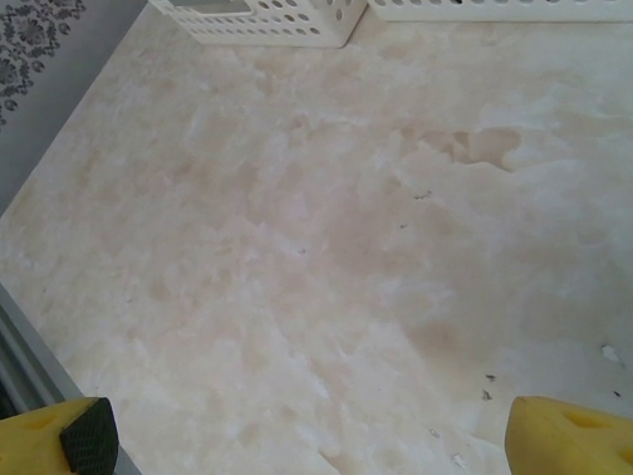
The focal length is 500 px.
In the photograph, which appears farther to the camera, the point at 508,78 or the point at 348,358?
the point at 508,78

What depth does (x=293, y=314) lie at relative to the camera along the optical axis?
12.00 inches

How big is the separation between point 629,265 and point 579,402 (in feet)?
0.213

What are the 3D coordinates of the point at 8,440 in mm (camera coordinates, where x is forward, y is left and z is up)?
(73, 46, -30)

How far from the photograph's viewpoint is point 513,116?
0.927 ft

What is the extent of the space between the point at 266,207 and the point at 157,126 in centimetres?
19.4

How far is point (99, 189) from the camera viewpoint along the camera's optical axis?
0.488 meters

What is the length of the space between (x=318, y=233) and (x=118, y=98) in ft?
1.164

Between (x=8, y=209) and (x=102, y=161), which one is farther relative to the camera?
(x=8, y=209)

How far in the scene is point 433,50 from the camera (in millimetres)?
334

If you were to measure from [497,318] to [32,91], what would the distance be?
0.628m

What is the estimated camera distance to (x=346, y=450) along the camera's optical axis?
25.3 cm

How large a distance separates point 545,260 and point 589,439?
0.183 meters

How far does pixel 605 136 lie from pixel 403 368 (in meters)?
0.156

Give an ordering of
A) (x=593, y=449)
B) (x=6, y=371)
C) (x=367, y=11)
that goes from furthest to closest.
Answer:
(x=6, y=371)
(x=367, y=11)
(x=593, y=449)

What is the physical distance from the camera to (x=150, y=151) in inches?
18.43

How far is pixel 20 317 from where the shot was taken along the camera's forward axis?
0.475 meters

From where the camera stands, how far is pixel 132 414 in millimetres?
339

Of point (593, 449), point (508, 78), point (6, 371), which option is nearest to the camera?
point (593, 449)

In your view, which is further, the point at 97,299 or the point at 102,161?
the point at 102,161

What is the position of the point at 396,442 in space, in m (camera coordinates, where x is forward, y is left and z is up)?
(0.241, -0.039, -0.100)

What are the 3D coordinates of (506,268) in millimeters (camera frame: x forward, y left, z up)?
(249, -96, -15)

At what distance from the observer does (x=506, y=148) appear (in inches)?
10.88
